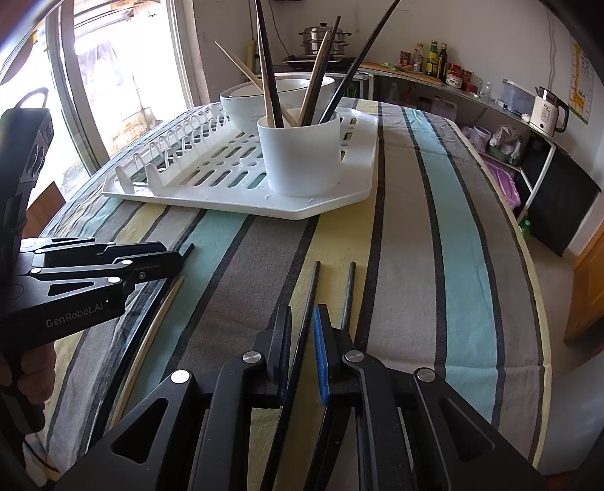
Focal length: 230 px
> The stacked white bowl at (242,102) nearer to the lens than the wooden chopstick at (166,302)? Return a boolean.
False
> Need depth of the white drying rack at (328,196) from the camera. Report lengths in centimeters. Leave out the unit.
17.5
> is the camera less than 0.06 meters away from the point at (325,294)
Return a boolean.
False
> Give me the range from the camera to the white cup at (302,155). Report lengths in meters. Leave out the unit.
0.156
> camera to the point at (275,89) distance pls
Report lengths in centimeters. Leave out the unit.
16.4
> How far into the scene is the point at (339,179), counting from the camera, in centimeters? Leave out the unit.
18.8
